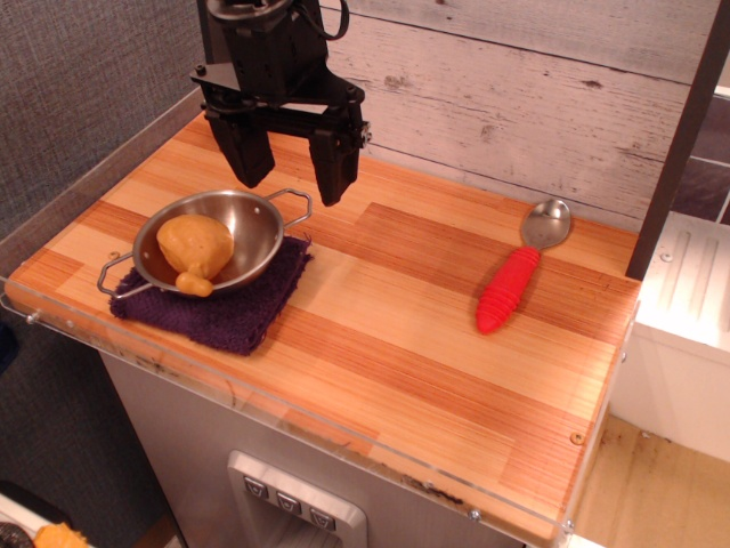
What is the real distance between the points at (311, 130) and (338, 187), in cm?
3.3
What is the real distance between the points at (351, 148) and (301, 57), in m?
0.052
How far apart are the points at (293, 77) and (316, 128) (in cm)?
2.7
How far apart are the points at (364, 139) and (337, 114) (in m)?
0.018
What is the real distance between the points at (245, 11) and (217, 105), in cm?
7.3
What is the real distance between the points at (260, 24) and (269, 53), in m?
0.014
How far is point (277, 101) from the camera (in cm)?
34.4
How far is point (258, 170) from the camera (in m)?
0.406
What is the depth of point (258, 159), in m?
0.403
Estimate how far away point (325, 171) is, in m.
0.360
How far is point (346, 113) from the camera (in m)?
0.346
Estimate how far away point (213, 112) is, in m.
0.370
